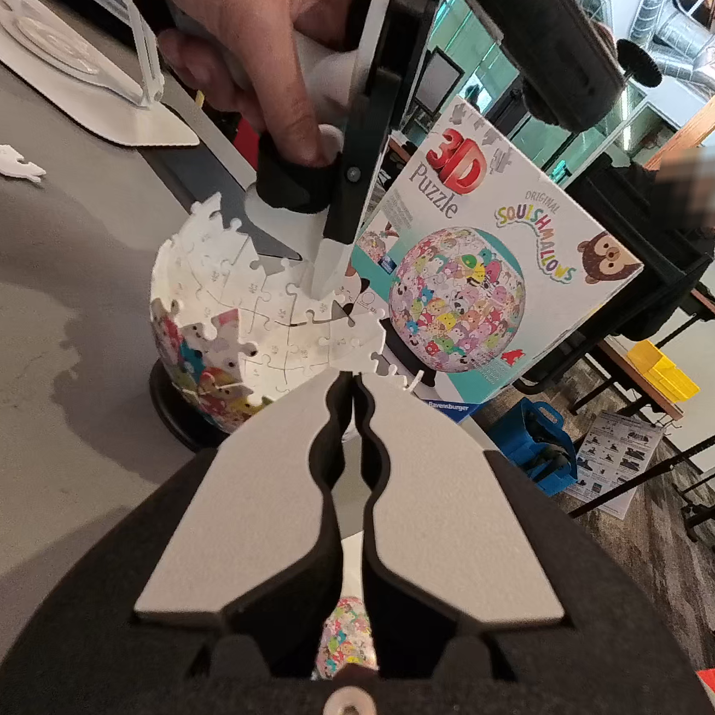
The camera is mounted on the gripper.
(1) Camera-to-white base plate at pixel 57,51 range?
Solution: roughly 41.7 centimeters
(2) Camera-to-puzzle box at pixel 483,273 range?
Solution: roughly 36.9 centimeters
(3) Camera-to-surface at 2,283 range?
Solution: roughly 21.2 centimeters
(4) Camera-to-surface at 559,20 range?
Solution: roughly 18.2 centimeters
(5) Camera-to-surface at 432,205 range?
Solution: roughly 38.6 centimeters
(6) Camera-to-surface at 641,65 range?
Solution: roughly 312.5 centimeters
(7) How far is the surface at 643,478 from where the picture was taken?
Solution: roughly 151.2 centimeters
